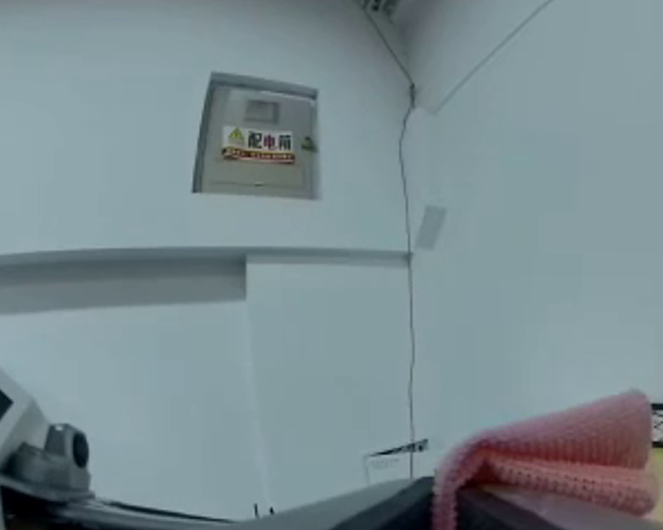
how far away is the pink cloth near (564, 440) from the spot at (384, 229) 1.31 m
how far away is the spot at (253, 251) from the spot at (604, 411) 1.21 m
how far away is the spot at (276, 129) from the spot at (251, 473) 1.31 m
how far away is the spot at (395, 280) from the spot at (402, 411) 0.54 m
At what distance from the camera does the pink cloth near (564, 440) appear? 0.08 m
